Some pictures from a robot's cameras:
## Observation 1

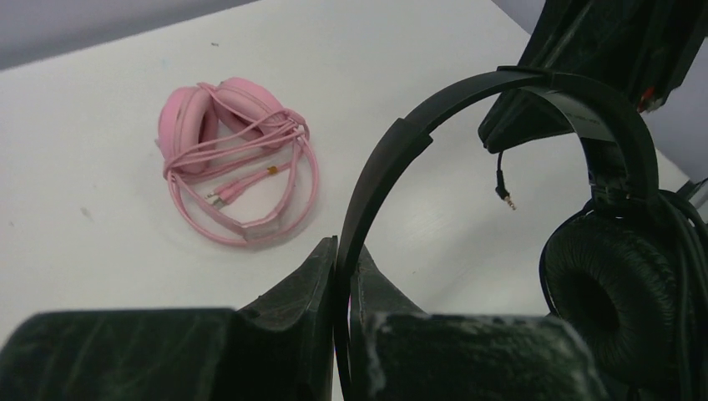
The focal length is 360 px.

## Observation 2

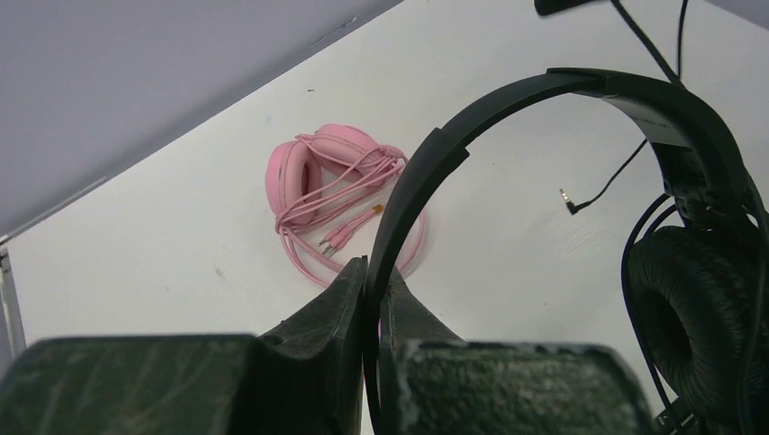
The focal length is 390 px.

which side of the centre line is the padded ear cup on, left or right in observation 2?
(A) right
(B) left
A

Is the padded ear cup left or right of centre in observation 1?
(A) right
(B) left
A

